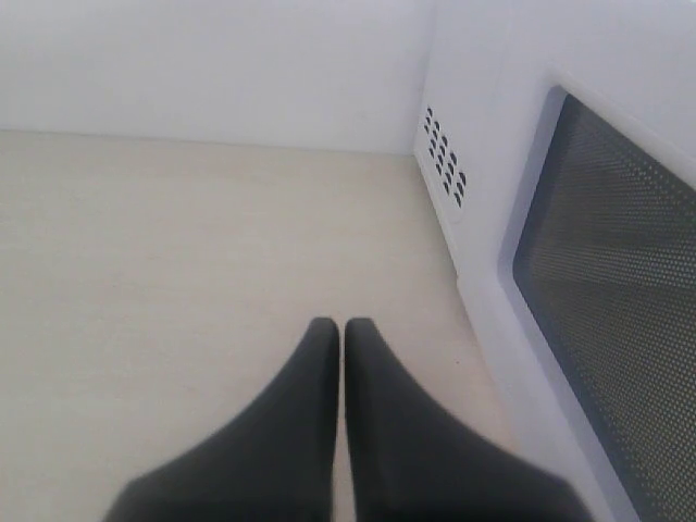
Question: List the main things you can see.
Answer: Dark gripper fingers, pale flat surface, white walls, vent holes, dark mesh panel

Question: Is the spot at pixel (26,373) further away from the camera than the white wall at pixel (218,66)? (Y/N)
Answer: N.

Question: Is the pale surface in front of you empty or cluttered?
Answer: Empty

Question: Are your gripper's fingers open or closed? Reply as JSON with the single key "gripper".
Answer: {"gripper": "closed"}

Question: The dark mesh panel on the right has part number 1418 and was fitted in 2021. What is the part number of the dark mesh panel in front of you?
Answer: The dark mesh panel's part number is 1418.

